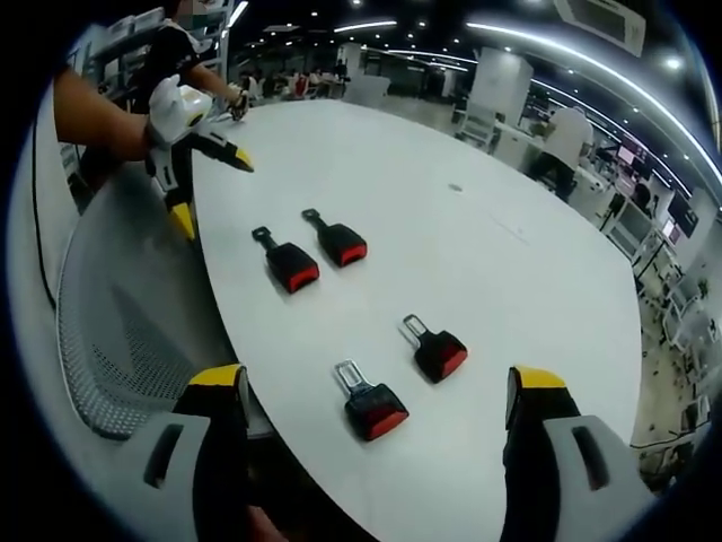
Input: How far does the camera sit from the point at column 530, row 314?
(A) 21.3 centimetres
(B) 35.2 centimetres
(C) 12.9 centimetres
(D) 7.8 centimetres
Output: B
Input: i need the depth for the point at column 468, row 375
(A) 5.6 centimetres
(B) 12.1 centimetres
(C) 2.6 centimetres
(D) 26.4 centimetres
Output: D
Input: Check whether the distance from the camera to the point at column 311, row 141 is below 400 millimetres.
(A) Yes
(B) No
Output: B
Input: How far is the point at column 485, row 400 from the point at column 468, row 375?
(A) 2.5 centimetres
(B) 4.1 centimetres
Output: B
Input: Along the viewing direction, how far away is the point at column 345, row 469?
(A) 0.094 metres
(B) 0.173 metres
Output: B
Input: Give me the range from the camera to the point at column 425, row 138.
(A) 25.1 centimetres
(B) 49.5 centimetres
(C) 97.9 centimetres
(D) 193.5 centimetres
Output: C
